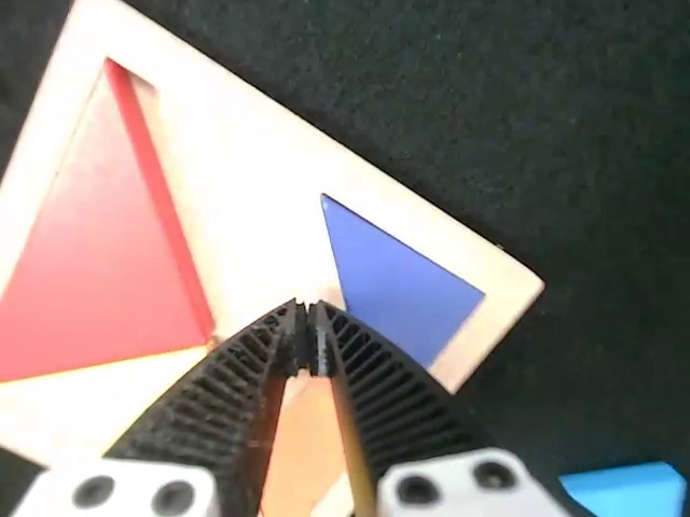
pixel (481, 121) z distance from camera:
12 cm
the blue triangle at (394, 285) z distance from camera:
13 cm
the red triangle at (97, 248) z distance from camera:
13 cm
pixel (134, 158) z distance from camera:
12 cm
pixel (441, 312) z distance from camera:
13 cm
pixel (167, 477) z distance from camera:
8 cm
